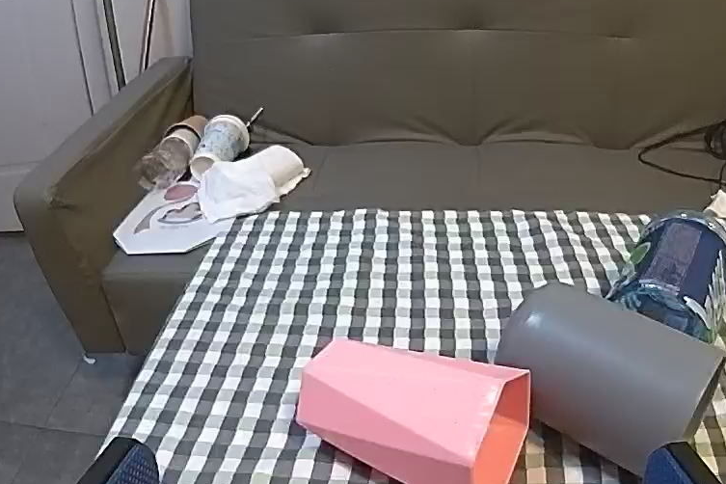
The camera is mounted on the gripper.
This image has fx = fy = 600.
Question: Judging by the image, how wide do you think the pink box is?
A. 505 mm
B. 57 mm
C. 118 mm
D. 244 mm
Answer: B. 57 mm

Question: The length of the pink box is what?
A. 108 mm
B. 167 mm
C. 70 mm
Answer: A. 108 mm

